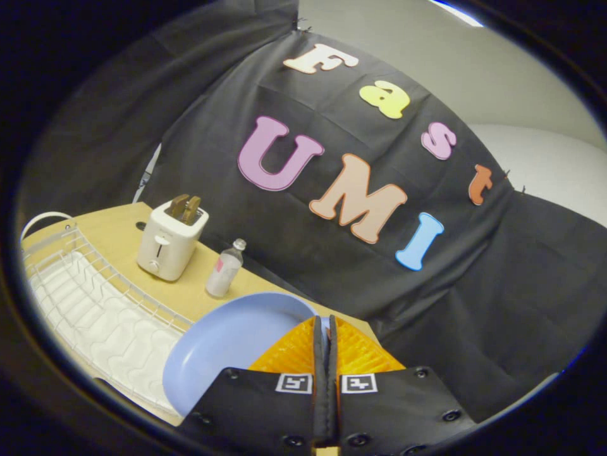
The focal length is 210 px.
[request] Less than 180 cm between the lens and the spot at pixel (453, 128)?
[reply] Yep.
[request] distance from the spot at pixel (456, 313) to the spot at pixel (355, 239) (centimetres)? Round it. Just the number.
[reply] 75
[request] camera to the spot at pixel (360, 261) distance pls
[centimetres] Round it. Just the number.
[reply] 86
[request] please estimate depth for the spot at pixel (355, 239)
[centimetres] Round it. Just the number.
[reply] 84
[request] How far apart are the spot at pixel (336, 259) and the spot at pixel (343, 296) in real space, point to point (centimetres)? Round it. Just the number.
[reply] 21
